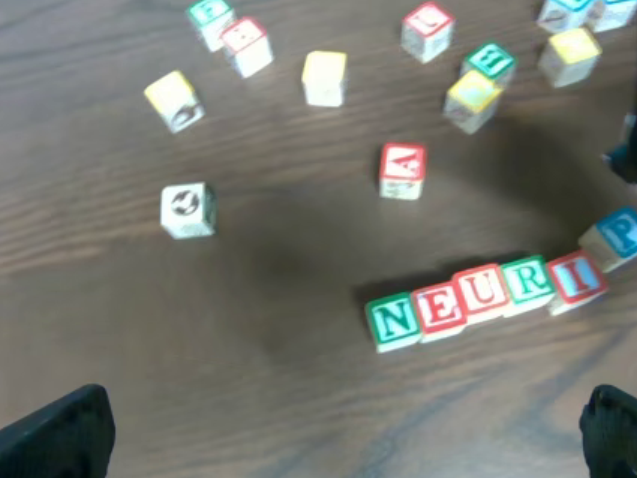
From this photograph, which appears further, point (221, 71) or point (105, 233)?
point (221, 71)

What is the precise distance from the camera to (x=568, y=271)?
0.307 metres

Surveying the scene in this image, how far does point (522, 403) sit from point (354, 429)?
11.1cm

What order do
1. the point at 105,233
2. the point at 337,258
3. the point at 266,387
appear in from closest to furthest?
the point at 266,387 < the point at 337,258 < the point at 105,233

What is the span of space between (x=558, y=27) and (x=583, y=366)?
0.937ft

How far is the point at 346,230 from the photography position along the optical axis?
0.368 metres

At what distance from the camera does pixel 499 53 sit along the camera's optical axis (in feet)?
1.239

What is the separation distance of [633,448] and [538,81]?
1.285 ft

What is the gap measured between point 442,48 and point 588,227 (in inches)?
7.64

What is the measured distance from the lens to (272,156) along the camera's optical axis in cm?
40.0

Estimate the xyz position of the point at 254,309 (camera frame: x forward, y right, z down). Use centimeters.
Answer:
(35.3, -4.6, 5.1)

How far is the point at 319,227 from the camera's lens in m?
0.371

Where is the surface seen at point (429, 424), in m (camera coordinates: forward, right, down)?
(0.311, 0.072, 0.120)

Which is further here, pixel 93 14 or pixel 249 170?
pixel 93 14

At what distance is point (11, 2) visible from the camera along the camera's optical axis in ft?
1.645

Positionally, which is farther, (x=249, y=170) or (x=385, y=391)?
(x=249, y=170)

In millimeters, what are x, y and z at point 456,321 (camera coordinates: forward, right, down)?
(304, 87, 52)

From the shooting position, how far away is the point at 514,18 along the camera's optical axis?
427 millimetres

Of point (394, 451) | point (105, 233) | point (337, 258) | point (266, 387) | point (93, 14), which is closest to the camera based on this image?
point (394, 451)

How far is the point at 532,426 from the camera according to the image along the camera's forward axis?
0.995ft

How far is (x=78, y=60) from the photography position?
46.2 centimetres

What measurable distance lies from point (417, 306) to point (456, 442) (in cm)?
9.0

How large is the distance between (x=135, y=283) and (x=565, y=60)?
373mm
